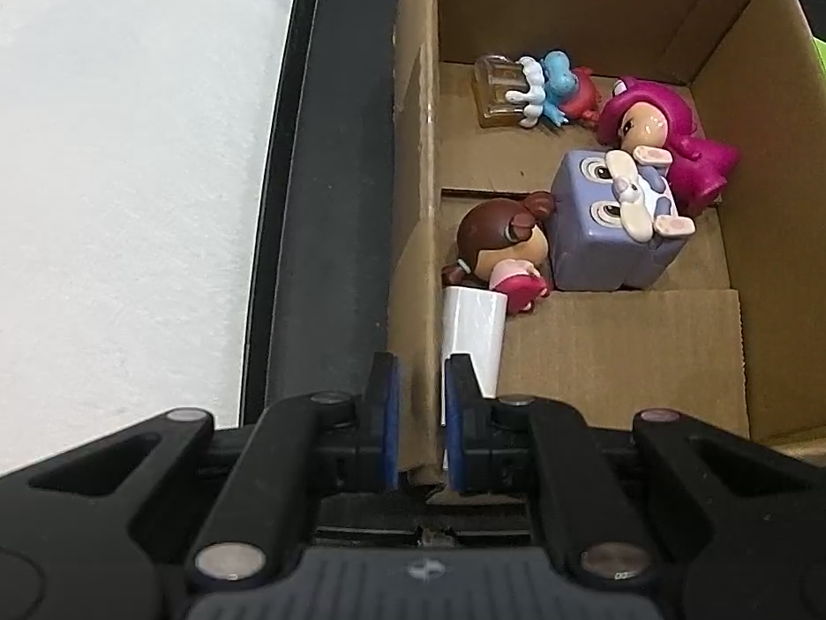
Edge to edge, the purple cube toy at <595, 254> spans 5.2 cm.
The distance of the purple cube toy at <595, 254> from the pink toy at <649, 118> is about 6.6 cm.
